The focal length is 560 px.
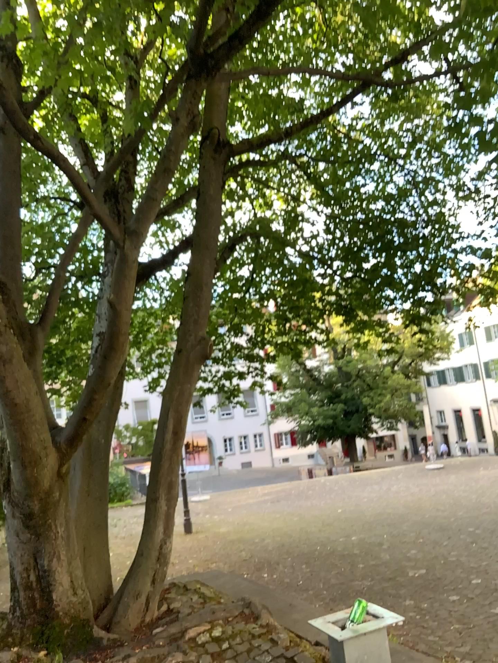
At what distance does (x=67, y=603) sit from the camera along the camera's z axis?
392 centimetres

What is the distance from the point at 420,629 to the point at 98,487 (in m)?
2.68

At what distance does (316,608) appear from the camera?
14.4 feet

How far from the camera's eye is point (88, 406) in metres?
3.67

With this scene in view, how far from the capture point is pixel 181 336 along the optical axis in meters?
4.38

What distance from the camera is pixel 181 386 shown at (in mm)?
4379

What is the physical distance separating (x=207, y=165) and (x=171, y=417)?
81.1 inches

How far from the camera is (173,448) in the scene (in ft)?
14.5

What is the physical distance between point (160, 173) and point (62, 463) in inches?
80.2

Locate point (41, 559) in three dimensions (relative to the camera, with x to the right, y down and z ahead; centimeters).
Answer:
(-140, 160, 377)

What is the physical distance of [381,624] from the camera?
108 inches

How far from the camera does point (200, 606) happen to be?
13.6 feet

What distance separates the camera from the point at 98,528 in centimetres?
448

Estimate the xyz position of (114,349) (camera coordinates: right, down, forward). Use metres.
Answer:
(-0.82, 0.16, 3.42)

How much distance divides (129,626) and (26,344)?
215 centimetres

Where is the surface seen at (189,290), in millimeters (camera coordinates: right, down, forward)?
(-464, -273, 4406)
